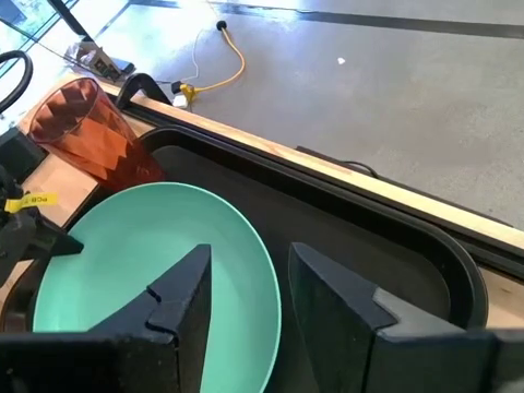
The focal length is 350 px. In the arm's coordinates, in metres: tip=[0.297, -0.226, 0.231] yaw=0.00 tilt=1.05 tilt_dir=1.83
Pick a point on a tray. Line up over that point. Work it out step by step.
Tray: at (390, 246)
Going straight down, the gripper lands at: (352, 381)
Error right in the image ≈ 0.057 m
Error up in the image ≈ 0.108 m
Image right, in the arm's axes = (cos(yaw), sin(yaw)) = (cos(0.00), sin(0.00)) = (1.000, 0.000)
Image up, in the arm's axes = (-sin(yaw), cos(yaw)) = (0.000, 1.000)
Move = error right × image right + error up × image up = 0.057 × (1.000, 0.000) + 0.108 × (0.000, 1.000) = (0.057, 0.108) m
Target = tip + move = (0.297, -0.226) + (0.057, 0.108) = (0.354, -0.118) m
Distance to move = √(0.057² + 0.108²) = 0.122 m
Already lined up (within 0.02 m)? 0.122 ≥ 0.02, so no
